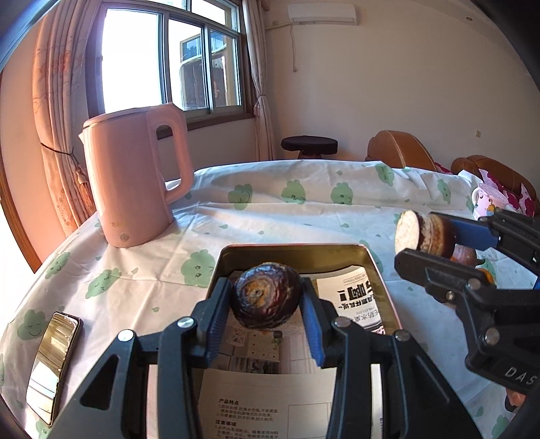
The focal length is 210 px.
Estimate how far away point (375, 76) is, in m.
1.590
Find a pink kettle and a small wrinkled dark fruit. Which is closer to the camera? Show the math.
Pink kettle: pixel (132, 197), depth ≈ 26.6 cm
Small wrinkled dark fruit: pixel (267, 293), depth ≈ 10.2 cm
Comparison: 10.2 < 26.6
Closer: small wrinkled dark fruit
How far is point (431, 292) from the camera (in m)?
0.071
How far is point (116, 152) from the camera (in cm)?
22.5
